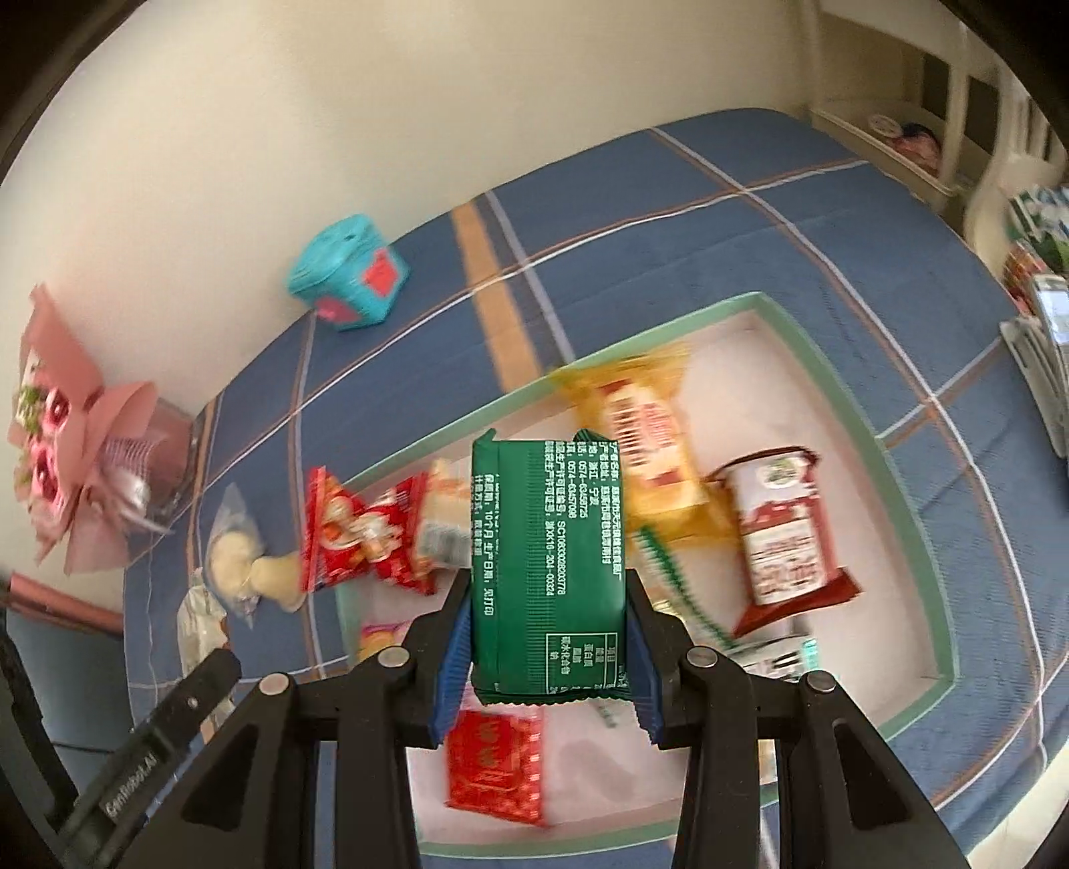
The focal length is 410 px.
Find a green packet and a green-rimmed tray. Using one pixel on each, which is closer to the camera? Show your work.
Green packet: at (548, 569), depth: about 10.2 cm
Green-rimmed tray: at (824, 399), depth: about 17.5 cm
Comparison: 10.2 < 17.5
Answer: green packet
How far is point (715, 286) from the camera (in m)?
0.23
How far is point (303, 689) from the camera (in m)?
0.07
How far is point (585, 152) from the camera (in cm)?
34.5
